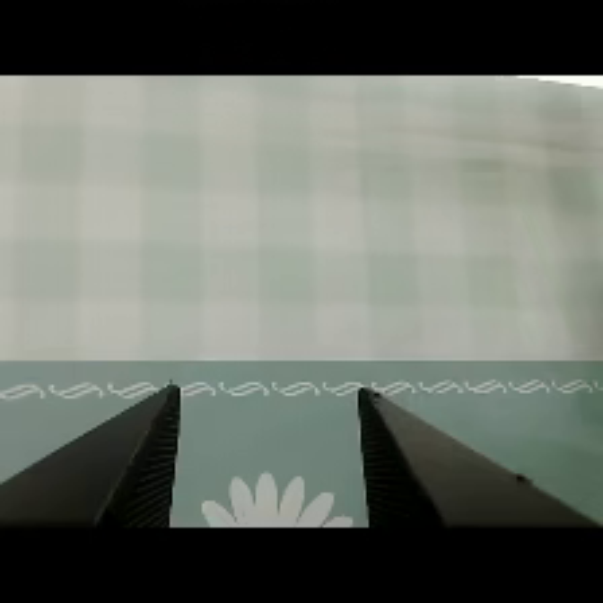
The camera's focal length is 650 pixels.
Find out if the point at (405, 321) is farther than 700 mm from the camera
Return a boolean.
False

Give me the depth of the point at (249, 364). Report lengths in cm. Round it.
43 cm.

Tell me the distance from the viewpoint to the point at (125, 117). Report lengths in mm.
444 mm.

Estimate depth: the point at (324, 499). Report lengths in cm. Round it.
42 cm.

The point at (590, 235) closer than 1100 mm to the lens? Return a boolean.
True

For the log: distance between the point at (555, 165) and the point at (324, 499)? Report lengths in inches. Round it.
13 in.

